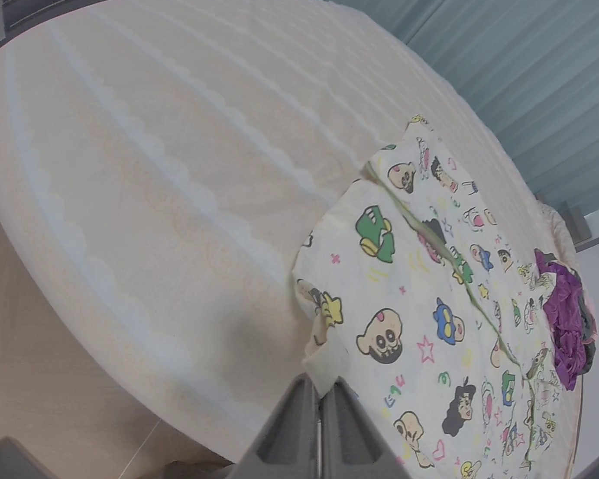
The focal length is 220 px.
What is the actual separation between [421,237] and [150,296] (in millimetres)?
239

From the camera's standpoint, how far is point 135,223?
119 millimetres

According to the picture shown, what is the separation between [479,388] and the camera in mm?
168

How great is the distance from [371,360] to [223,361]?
0.324 ft

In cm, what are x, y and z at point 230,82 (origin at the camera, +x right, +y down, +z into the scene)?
(-7.3, -16.3, 20.7)

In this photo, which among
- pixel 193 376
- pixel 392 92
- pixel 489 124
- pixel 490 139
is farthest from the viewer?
pixel 489 124

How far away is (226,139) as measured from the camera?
172 millimetres

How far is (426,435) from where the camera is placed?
0.129 metres

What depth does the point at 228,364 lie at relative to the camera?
110 mm

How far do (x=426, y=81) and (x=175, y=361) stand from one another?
922mm

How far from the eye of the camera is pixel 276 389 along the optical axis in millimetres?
112

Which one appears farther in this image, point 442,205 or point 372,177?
point 442,205

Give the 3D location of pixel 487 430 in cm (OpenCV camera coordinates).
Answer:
(21.5, 21.7, 14.9)

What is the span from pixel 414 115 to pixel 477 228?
24.9 cm

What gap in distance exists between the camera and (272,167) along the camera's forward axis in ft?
0.584

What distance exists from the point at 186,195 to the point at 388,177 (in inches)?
7.86

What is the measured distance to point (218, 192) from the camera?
0.149 m

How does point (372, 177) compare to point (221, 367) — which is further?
point (372, 177)

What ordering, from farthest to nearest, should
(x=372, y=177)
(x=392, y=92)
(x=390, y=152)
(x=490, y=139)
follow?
(x=490, y=139)
(x=392, y=92)
(x=390, y=152)
(x=372, y=177)

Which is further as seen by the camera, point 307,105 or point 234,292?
point 307,105

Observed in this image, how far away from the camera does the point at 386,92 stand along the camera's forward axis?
371 mm

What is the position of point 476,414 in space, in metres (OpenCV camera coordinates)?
(0.188, 0.184, 0.154)
